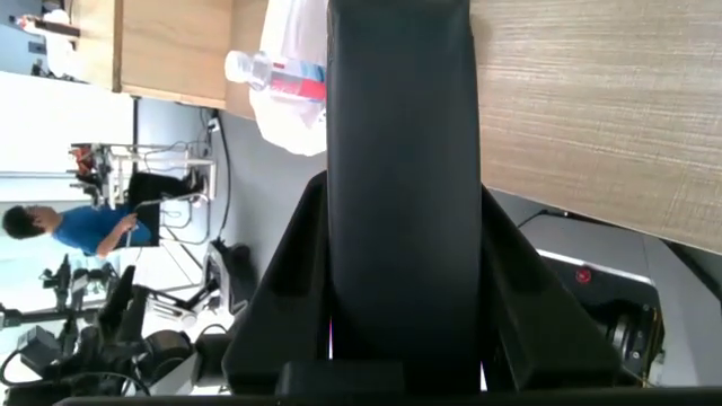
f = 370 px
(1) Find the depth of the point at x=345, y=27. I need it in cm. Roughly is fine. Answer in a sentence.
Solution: From where the picture was taken, the point at x=345, y=27 is about 8 centimeters away.
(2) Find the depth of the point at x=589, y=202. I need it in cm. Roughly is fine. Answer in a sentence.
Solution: From where the picture was taken, the point at x=589, y=202 is about 34 centimeters away.
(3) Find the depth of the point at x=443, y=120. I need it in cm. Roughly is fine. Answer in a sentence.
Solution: From where the picture was taken, the point at x=443, y=120 is about 8 centimeters away.
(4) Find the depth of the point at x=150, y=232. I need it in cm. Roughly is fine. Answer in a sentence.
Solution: From where the picture was taken, the point at x=150, y=232 is about 261 centimeters away.
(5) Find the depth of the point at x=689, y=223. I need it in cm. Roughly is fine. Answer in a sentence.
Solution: From where the picture was taken, the point at x=689, y=223 is about 29 centimeters away.
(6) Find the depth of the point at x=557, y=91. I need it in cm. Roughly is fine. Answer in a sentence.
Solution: From where the picture was taken, the point at x=557, y=91 is about 36 centimeters away.
